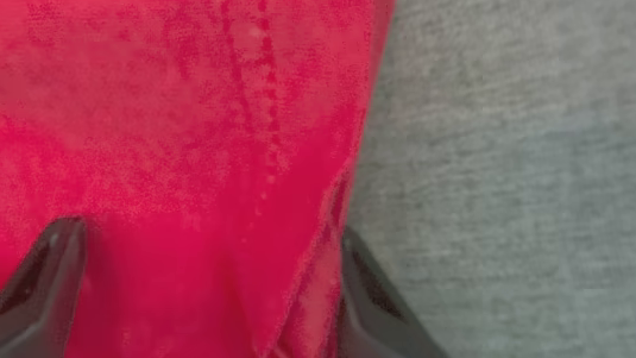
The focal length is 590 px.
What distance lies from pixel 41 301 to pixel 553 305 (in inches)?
2.97

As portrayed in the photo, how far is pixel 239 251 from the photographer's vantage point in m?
0.099

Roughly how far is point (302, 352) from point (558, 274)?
3.9cm

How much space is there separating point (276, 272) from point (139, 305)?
29 mm

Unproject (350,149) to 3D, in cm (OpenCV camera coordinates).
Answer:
(0.4, -0.4, 9.0)

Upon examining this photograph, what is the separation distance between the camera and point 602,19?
8.7cm

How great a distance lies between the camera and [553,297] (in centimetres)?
9.5

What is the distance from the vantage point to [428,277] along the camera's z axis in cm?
9.8

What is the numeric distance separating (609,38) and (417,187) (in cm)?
3.1

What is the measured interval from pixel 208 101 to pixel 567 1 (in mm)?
51

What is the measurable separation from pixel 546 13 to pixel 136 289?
0.079 meters

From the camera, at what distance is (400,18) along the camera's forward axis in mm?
91

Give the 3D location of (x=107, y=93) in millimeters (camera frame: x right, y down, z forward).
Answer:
(-35, -15, 94)

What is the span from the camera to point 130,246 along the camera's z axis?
104mm

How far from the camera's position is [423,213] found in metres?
0.096

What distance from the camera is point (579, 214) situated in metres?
0.092

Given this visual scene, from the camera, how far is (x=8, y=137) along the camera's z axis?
10.5 centimetres

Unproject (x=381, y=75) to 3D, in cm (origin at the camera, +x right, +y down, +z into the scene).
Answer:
(0.9, -1.6, 9.3)
